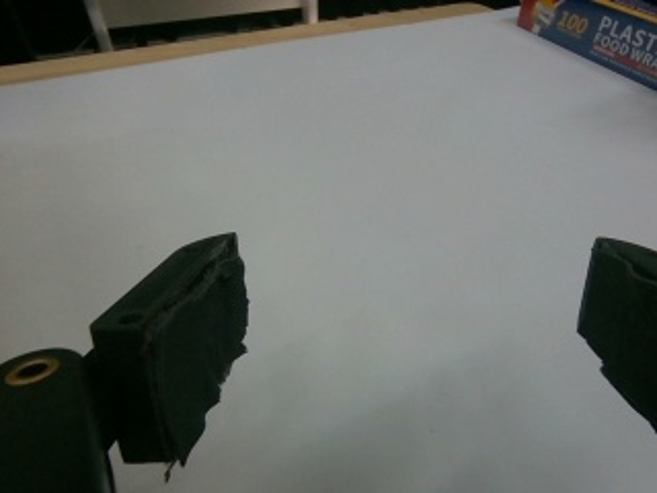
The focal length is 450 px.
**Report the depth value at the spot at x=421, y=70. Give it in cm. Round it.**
Its depth is about 41 cm.

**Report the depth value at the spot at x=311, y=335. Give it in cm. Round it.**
Its depth is about 20 cm.

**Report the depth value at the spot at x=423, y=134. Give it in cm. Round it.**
Its depth is about 32 cm.

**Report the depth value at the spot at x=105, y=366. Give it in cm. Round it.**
Its depth is about 7 cm.

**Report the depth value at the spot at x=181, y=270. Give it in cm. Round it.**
Its depth is about 9 cm.

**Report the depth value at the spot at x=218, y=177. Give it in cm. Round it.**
Its depth is about 28 cm.

